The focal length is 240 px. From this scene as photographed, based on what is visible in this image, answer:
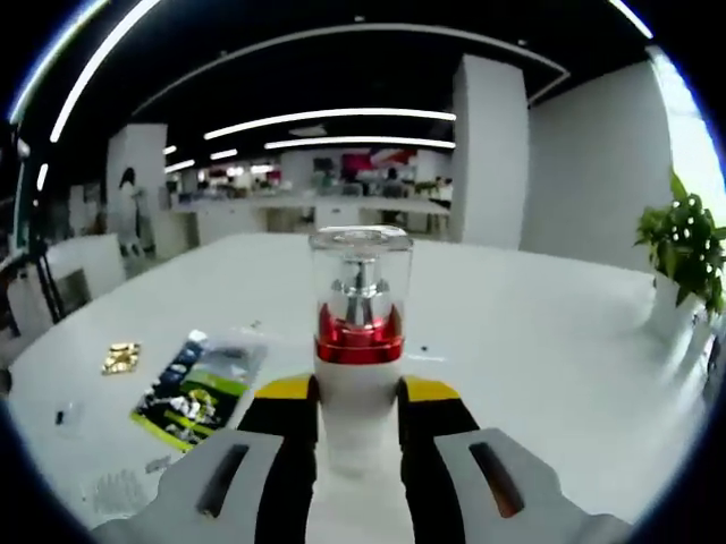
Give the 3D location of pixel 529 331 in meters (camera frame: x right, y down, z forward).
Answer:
(0.267, 0.095, 0.304)

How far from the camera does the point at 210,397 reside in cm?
18.6

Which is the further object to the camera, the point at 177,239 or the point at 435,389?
the point at 177,239

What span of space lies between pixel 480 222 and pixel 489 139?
881mm

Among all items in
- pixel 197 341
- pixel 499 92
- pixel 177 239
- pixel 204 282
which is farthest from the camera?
pixel 177 239

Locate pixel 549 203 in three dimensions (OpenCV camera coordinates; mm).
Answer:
(2435, -873, 2295)

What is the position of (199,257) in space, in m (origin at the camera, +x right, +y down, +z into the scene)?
(-0.491, -0.041, 0.617)

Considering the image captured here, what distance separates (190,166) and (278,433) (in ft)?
16.697

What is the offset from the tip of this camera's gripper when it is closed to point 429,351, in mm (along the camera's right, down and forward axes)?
(75, 45, 151)

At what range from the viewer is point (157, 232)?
2565 mm

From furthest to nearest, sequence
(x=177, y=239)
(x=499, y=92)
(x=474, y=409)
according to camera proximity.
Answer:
(x=177, y=239), (x=499, y=92), (x=474, y=409)

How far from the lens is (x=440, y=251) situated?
2.372 feet

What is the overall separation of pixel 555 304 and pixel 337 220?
1.960 m

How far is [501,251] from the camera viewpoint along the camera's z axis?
765 millimetres

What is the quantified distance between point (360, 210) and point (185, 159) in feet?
12.830

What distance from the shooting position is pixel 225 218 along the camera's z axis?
235.6 centimetres

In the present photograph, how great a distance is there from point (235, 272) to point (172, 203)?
3991mm

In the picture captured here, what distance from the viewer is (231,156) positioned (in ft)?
12.274

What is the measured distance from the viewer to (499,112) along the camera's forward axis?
5.821 ft

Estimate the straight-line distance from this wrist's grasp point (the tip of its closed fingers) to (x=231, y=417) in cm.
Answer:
15.9

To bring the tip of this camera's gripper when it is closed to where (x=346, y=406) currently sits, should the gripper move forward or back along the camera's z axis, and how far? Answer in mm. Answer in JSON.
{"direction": "back", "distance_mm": 27}

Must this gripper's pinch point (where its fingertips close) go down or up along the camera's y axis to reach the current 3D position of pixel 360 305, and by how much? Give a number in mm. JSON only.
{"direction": "up", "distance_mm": 42}

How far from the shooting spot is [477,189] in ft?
6.864

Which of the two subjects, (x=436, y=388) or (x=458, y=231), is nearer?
(x=436, y=388)

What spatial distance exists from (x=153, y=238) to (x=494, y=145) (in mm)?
4527

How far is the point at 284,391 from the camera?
0.294 feet
